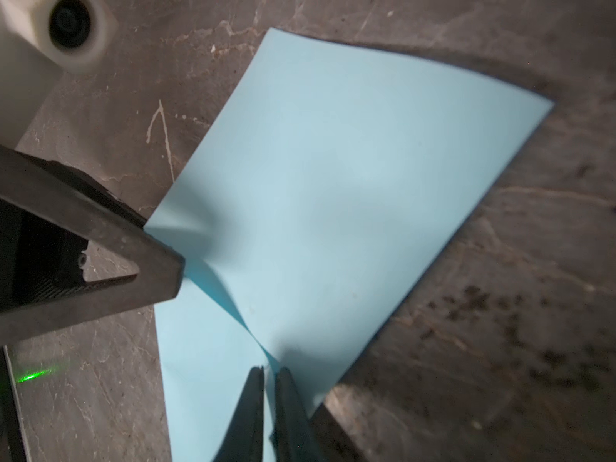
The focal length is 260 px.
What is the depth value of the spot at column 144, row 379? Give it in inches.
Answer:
5.3 in
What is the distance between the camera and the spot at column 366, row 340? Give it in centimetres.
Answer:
8.4 cm
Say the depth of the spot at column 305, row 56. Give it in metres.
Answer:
0.099 m
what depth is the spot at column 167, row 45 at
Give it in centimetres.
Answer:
14.2 cm
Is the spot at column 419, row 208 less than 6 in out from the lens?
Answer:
yes
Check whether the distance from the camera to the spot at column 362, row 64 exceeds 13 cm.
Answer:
no
